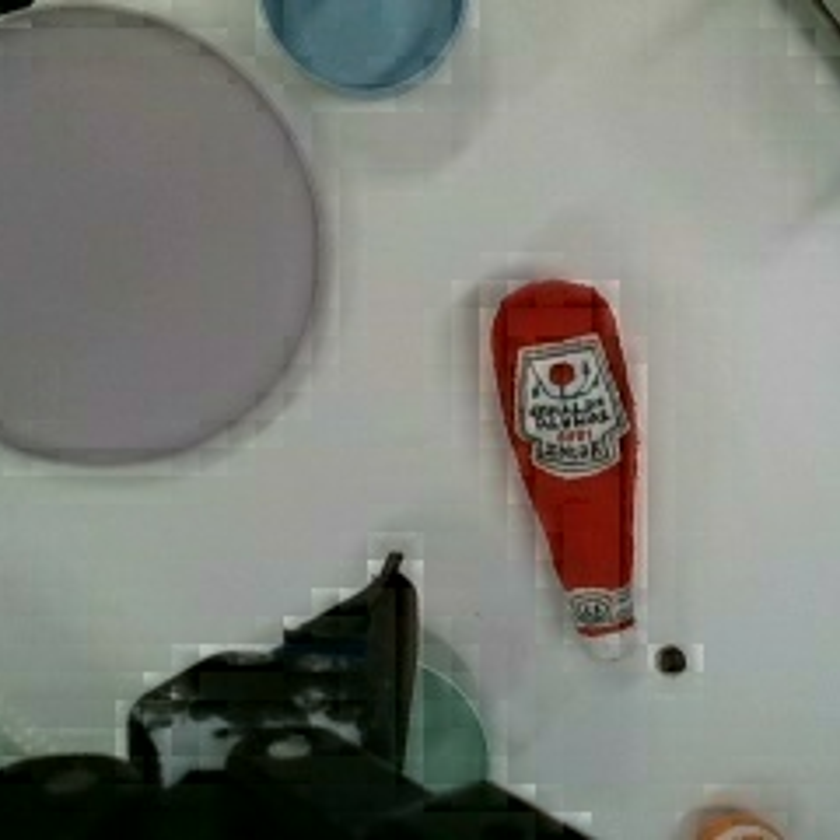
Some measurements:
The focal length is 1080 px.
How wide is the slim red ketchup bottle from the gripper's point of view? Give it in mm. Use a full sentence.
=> The width of the slim red ketchup bottle is 59 mm.
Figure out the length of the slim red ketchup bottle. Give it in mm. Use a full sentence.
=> Based on the photo, the length of the slim red ketchup bottle is estimated at 209 mm.
